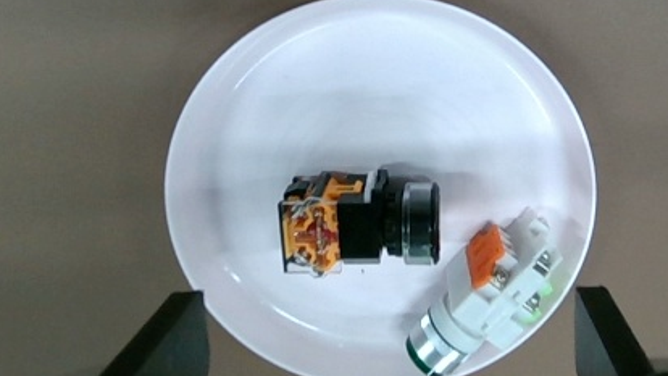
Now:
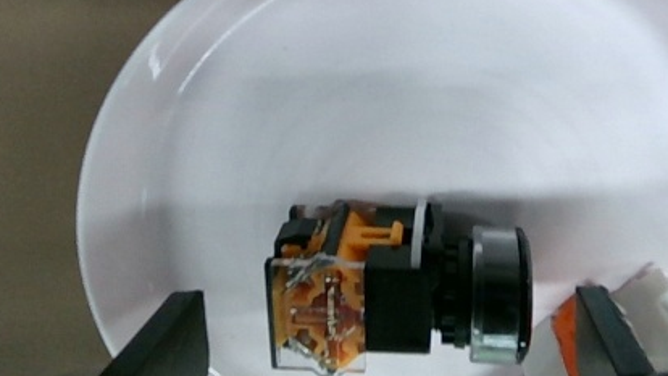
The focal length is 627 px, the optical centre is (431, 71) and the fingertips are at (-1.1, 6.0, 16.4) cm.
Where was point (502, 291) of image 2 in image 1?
[421, 219]
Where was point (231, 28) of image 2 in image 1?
[254, 65]
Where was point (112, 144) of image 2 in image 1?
[183, 142]
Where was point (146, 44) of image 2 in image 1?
[205, 78]
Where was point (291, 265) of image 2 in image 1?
[294, 204]
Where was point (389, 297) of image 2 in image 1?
[353, 223]
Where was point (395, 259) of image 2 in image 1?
[355, 198]
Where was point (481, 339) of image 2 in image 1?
[409, 249]
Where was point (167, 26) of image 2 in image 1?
[215, 68]
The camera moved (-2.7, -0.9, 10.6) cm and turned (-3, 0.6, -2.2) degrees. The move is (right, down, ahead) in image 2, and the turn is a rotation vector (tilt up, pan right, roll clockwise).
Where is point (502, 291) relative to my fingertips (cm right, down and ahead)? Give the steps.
Match in image 1: (421, 219)
Lens distortion: small
With the camera's turn undone = (421, 219) rotated by (3, -0.6, 2.2) degrees = (410, 184)
Disparity in y = 184 - 291 = -107 px
Pixels from centre = 184 - 71 = 113 px
Depth = (focal length * move down - pixels from centre * move ahead) / disparity = (627 * (-0.9) - 113 * 10.6) / (-107) = (-564.3 - 1197.8) / (-107) = -1762.1 / (-107) = 16.5 cm
Right of the camera = (x - centre x) * depth / focal length = (502 - 431) * 16.5 / 627 = 1.9 cm
Down from the camera = (y - centre y) * depth / focal length = (291 - 71) * 16.5 / 627 = 5.8 cm
Offset = (right, down, depth) - fingertips = (1.9, 5.8, 16.5) - (-1.1, 6.0, 16.4) = (3.0, -0.2, 0.1) cm
Between the fingers? maybe
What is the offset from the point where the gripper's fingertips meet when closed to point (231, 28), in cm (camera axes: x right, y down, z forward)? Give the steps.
Match in image 1: (254, 65)
Lens distortion: small, but the point shifts too little to triangulate reliably
Depth by eye ≈ 15.8 cm
Right of the camera = (x - centre x) * depth / focal length = (231 - 431) * 15.8 / 627 = -5.0 cm
Down from the camera = (y - centre y) * depth / focal length = (28 - 71) * 15.8 / 627 = -1.1 cm
Offset = (right, down, depth) - fingertips = (-5.0, -1.1, 15.8) - (-1.1, 6.0, 16.4) = (-3.9, -7.1, -0.6) cm
Between the fingers? no
